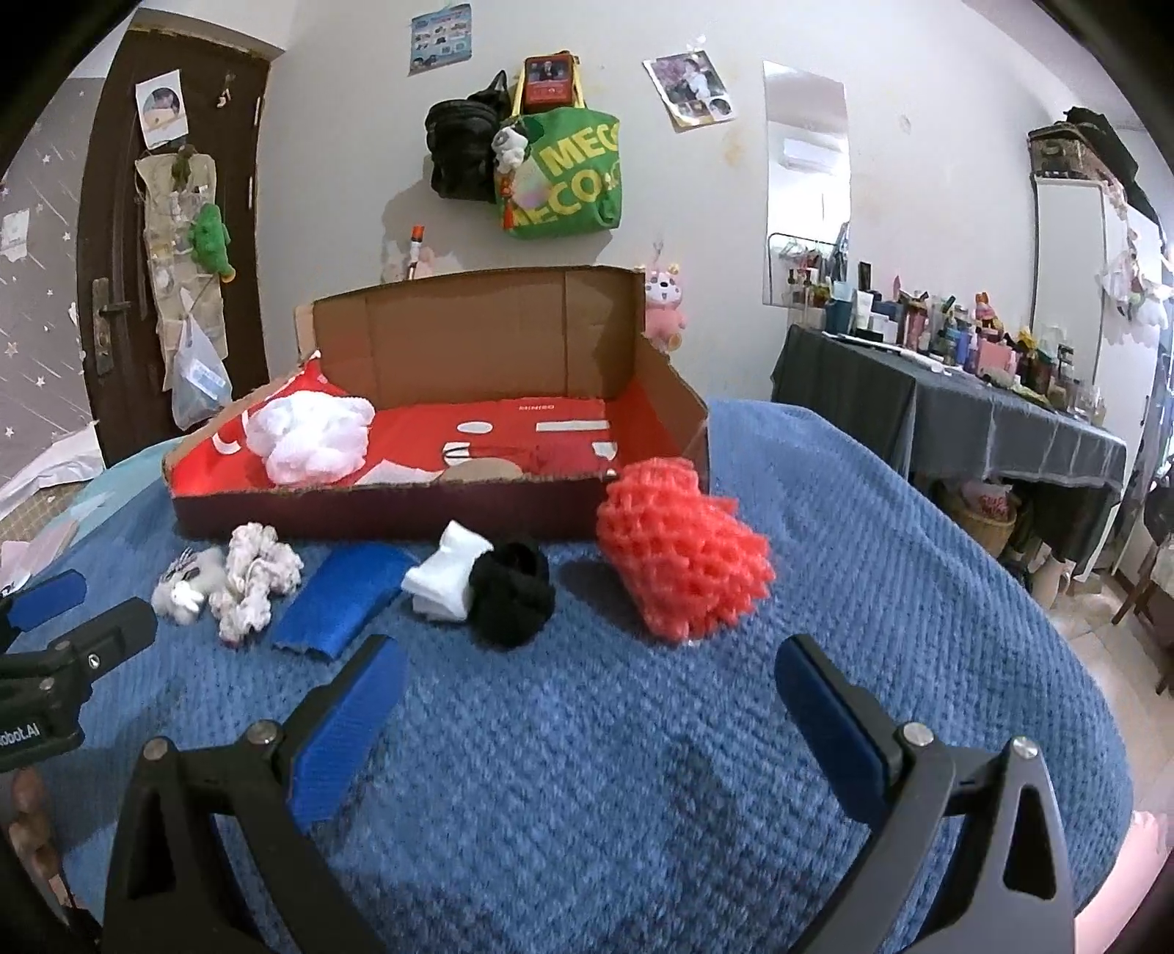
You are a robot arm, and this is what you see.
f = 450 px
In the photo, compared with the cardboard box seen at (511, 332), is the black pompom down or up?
down
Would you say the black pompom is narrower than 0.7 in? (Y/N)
N
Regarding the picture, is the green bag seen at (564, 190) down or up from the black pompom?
up
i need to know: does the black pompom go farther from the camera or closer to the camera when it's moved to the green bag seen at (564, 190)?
farther
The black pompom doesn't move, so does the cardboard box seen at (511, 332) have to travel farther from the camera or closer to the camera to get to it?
closer
